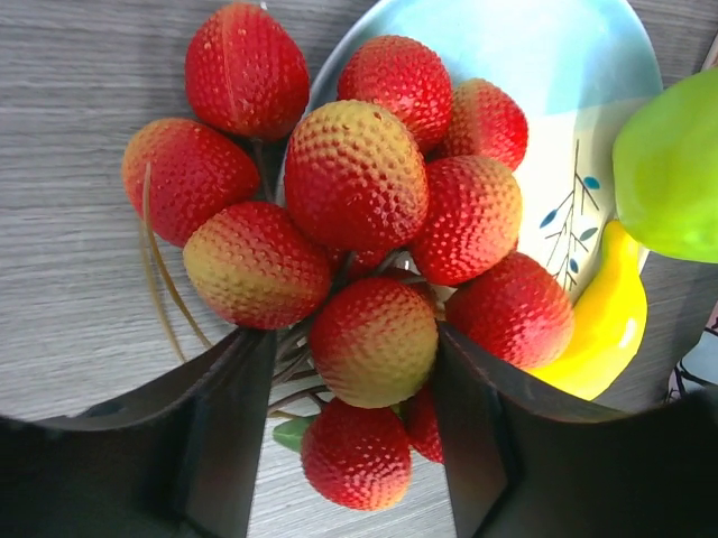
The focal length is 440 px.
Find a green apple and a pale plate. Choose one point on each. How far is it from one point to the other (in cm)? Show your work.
Green apple: at (666, 145), depth: about 16.8 cm
Pale plate: at (574, 61), depth: about 18.8 cm
Offset across the image: about 4.9 cm
Depth offset = 18.8 - 16.8 = 2.0 cm
Distance = sqrt(offset across the image^2 + depth offset^2) = sqrt(4.9^2 + 2.0^2) = 5.3 cm
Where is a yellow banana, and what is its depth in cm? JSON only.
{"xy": [611, 307], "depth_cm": 21.5}
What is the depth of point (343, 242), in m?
0.113
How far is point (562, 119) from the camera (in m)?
0.196
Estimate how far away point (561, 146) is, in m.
0.200
